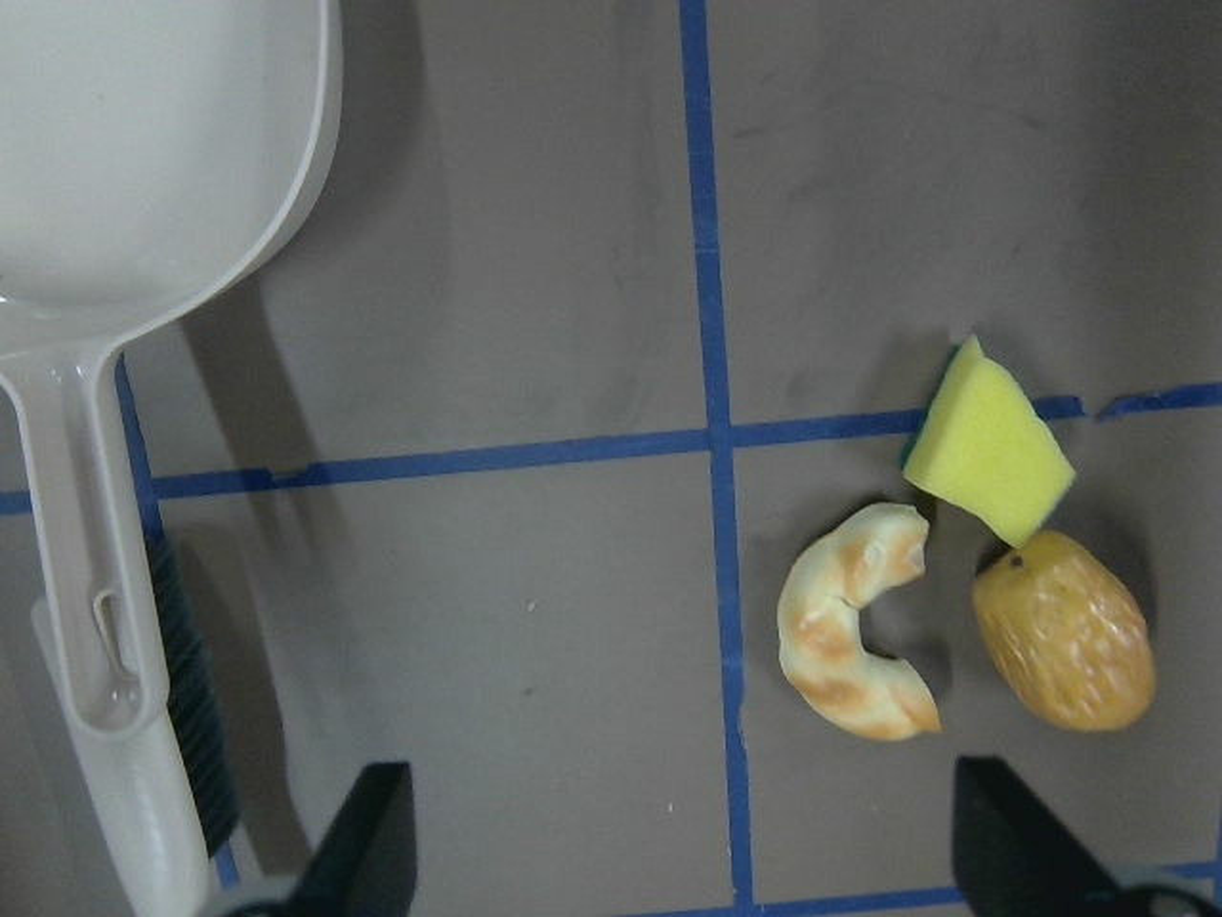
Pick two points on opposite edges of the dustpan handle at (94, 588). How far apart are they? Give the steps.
True size ≈ 13.1 cm
Edge pixels: (57, 353), (119, 738)
Size in pixels = √((119 - 57)² + (738 - 353)²) = 390 px
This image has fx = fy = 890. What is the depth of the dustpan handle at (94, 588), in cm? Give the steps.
Depth = focal length × true size / size in pixels = 890 × 13.1 / 390 = 29.9 cm
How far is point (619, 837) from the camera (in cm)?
42.1
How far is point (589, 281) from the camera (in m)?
0.35
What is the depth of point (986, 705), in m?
0.41
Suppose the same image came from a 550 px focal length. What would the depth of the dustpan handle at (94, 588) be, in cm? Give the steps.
Depth = focal length × true size / size in pixels = 550 × 13.1 / 390 = 18.5 cm
